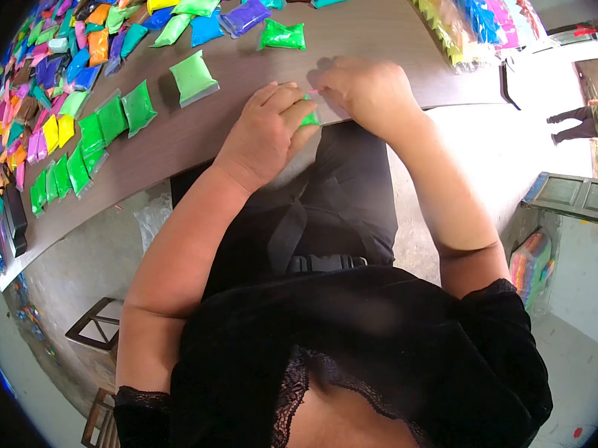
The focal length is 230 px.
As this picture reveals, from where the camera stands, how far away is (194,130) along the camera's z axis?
264 mm

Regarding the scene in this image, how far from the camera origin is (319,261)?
0.907ft

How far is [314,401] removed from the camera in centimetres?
14.3

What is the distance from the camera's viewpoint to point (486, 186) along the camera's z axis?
41.10 inches

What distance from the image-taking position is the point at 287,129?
23.1 cm

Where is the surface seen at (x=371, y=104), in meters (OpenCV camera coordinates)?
(0.070, -0.118, 0.197)

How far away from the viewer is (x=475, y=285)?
192 millimetres

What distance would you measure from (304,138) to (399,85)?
0.419ft

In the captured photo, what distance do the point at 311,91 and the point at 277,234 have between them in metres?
0.192

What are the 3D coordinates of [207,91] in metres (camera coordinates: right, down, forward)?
(-0.123, -0.170, 0.246)

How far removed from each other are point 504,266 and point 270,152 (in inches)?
12.27

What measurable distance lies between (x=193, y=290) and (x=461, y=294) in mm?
301

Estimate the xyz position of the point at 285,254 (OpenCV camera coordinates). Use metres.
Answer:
(-0.016, 0.037, 0.271)

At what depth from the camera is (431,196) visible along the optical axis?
23.3 cm

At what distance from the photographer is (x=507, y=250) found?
1.163 metres

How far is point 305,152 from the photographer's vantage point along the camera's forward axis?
0.909 meters
